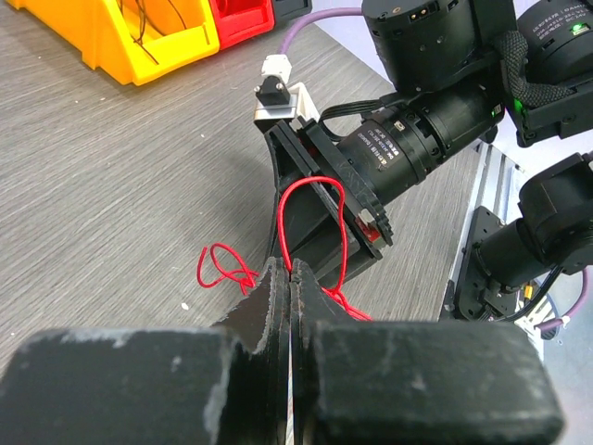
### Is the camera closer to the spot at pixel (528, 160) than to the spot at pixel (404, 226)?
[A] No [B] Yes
A

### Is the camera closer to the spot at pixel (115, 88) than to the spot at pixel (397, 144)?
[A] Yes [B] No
B

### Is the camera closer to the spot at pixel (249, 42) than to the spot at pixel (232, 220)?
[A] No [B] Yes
A

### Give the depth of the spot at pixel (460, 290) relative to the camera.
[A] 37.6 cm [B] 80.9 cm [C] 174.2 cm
A

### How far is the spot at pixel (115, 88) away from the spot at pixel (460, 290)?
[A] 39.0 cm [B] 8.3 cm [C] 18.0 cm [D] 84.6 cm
A

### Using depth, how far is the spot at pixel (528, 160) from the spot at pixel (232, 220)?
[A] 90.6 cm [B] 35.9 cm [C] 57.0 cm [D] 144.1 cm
C

